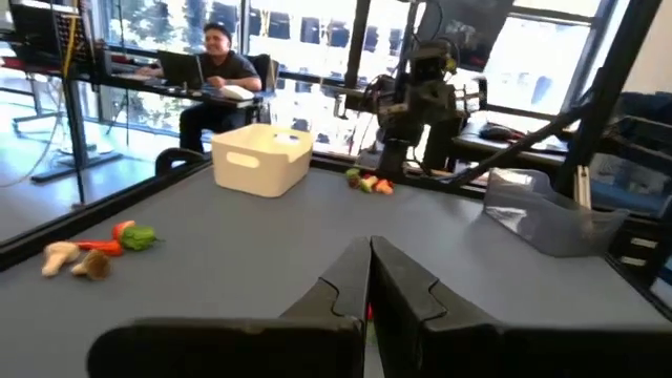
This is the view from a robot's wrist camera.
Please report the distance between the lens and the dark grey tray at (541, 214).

About 20.8 inches

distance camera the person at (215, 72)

About 88.3 inches

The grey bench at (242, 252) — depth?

About 16.2 inches

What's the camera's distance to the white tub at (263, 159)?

About 21.5 inches

